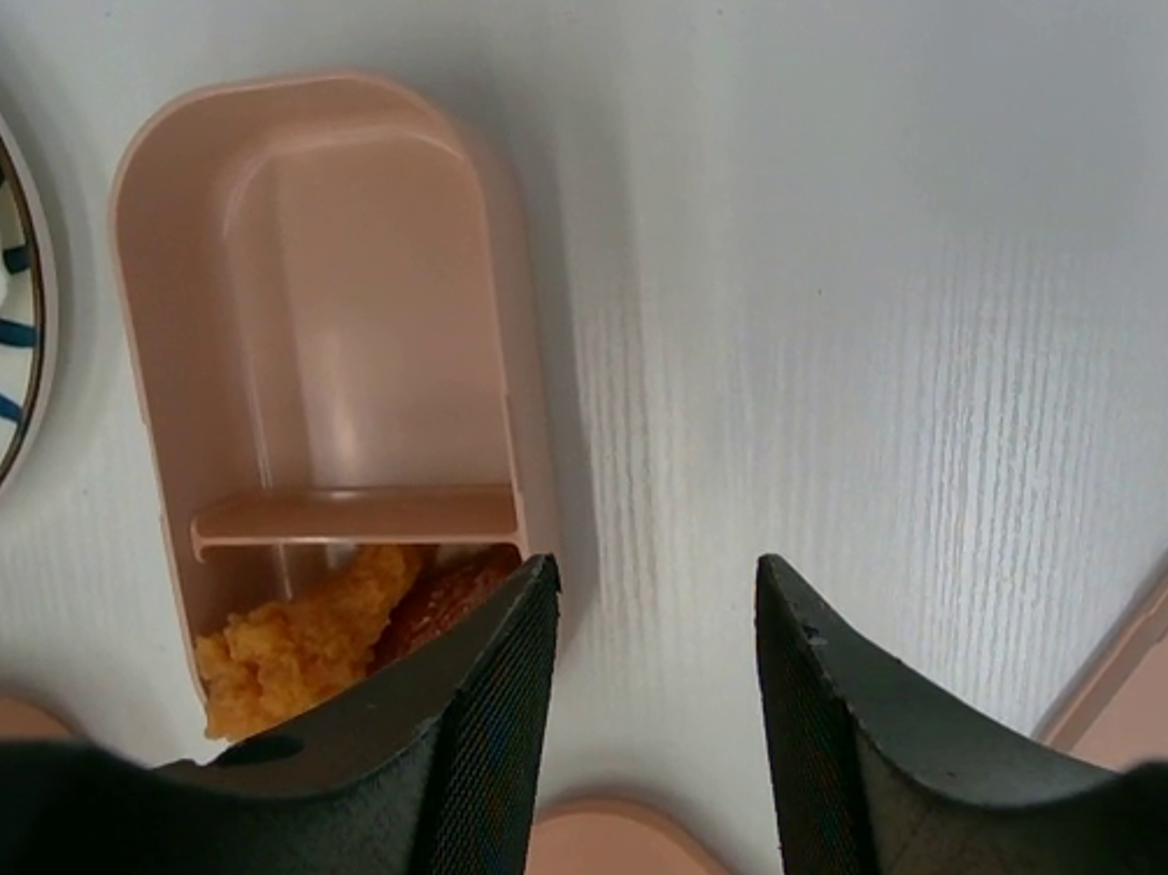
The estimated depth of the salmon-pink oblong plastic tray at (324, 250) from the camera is 10 in.
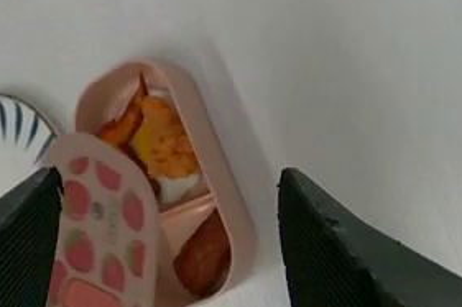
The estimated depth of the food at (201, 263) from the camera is 19 in.
